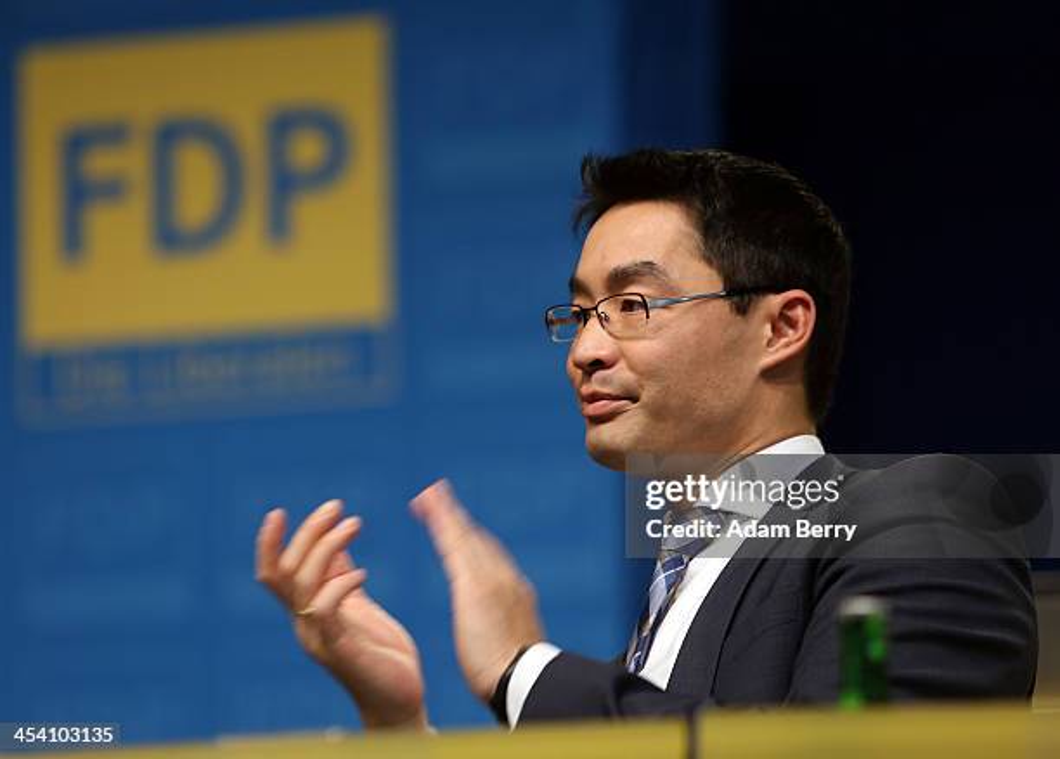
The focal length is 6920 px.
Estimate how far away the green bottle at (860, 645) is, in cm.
408.0
